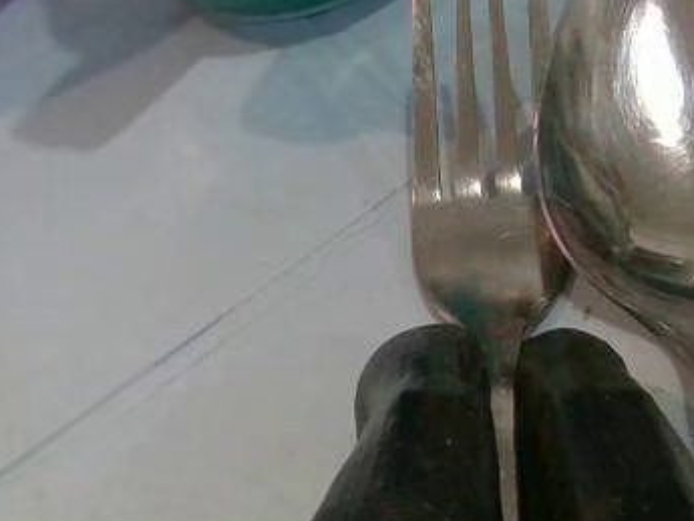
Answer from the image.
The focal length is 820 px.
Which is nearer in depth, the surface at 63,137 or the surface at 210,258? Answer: the surface at 210,258
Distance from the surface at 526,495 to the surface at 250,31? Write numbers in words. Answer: thirteen centimetres
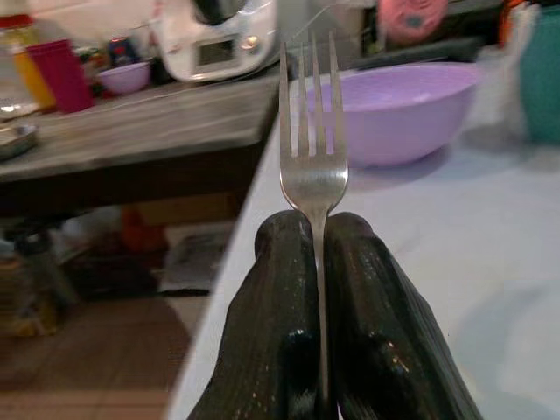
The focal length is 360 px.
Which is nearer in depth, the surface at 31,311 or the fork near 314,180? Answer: the fork near 314,180
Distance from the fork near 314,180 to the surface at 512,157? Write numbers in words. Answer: twenty-four centimetres
